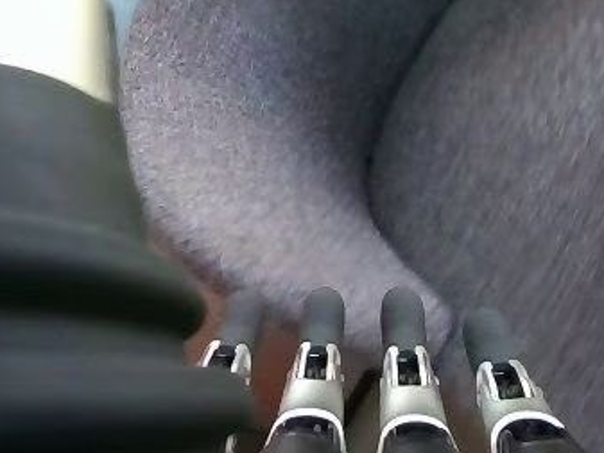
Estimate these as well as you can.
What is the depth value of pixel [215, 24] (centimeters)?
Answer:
79.2 cm
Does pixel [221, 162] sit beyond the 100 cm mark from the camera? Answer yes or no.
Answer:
no
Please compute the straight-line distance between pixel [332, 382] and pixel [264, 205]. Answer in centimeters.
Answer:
48.2 cm
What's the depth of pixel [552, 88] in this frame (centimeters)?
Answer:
50.8 cm
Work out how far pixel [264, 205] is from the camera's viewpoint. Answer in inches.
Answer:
23.8 in
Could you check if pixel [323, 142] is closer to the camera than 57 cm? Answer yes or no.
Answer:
no
